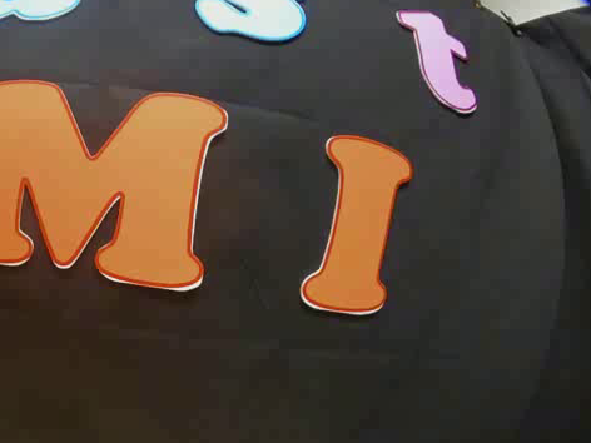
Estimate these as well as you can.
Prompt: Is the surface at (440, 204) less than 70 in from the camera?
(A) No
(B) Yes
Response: B

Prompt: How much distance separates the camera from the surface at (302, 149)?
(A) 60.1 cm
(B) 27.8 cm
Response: A

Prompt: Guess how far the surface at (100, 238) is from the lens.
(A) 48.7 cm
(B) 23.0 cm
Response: A

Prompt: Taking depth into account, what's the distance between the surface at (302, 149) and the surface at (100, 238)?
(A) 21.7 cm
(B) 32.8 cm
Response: B

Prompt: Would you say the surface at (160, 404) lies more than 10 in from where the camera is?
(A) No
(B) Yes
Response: B

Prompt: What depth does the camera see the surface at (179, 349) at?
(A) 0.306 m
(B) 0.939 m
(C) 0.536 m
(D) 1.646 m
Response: C

